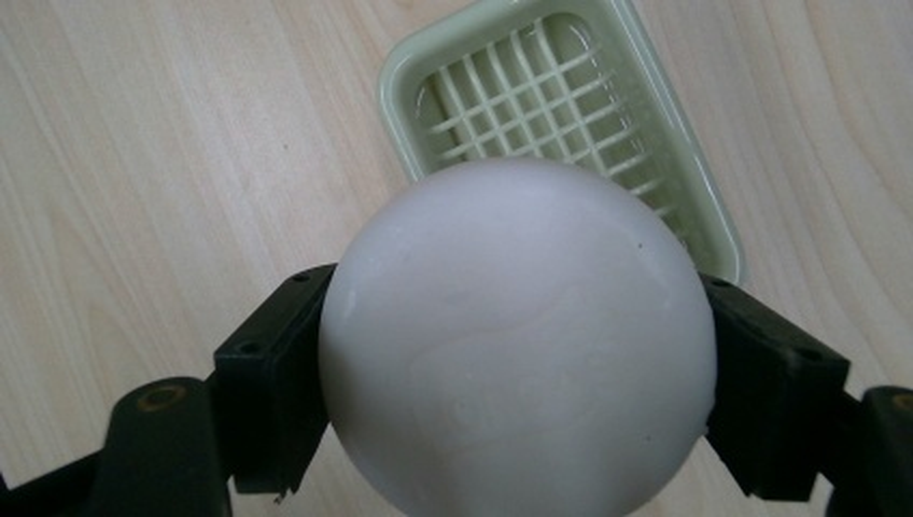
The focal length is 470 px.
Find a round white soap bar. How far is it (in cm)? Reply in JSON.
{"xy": [517, 350], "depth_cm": 6.8}
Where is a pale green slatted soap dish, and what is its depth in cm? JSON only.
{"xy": [528, 78], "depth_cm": 16.1}
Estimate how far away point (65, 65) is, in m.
0.186
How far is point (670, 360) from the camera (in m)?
0.070
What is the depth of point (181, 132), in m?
0.185
